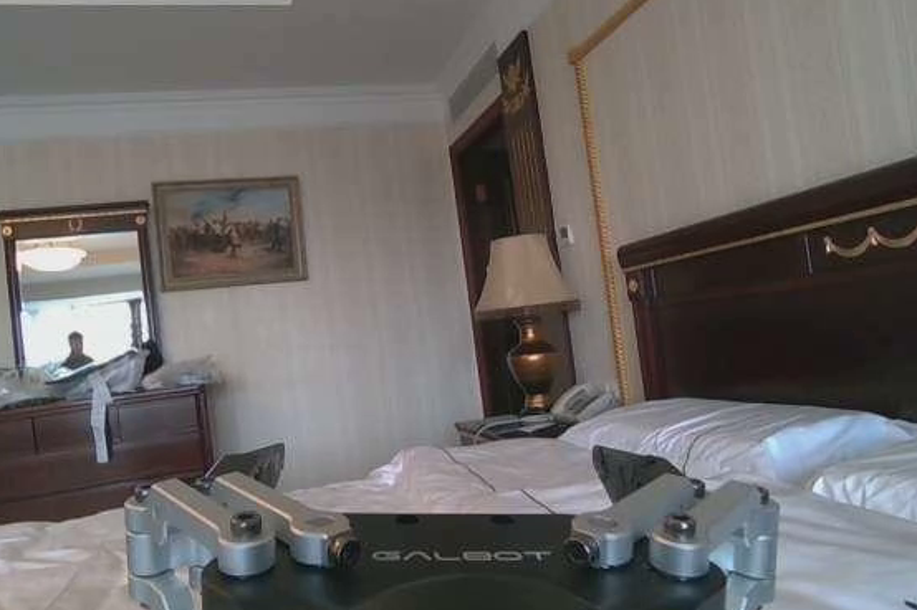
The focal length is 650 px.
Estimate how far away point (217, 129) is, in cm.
369.1
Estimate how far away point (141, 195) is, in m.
3.559
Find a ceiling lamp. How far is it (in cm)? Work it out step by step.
Pixel: (42, 258)
Edges: (17, 258), (83, 258)
Size in the image = 83 − 17 = 66 px
True size ≈ 32.2 cm
Depth = focal length × true size / size in the image = 650 × 32.2 / 66 = 317.1 cm
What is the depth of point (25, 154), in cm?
342.6
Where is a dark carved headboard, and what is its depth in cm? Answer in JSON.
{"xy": [777, 303], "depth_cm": 164.5}
